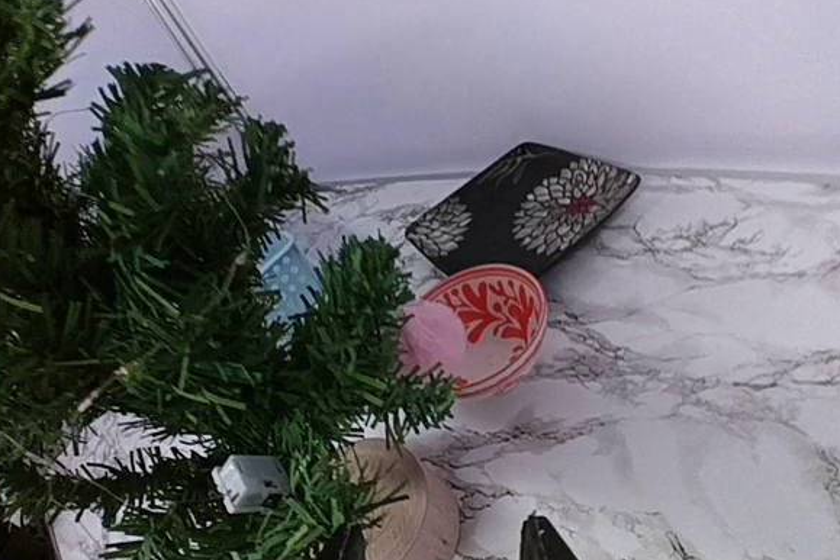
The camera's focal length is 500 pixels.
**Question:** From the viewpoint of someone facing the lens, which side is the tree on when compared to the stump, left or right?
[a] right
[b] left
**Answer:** [a]

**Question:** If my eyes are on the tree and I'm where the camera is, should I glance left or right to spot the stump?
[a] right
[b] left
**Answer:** [a]

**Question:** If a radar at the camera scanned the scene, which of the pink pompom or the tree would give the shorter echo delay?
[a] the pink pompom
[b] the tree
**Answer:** [b]

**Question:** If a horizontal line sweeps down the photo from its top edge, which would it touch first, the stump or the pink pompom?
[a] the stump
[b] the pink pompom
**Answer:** [b]

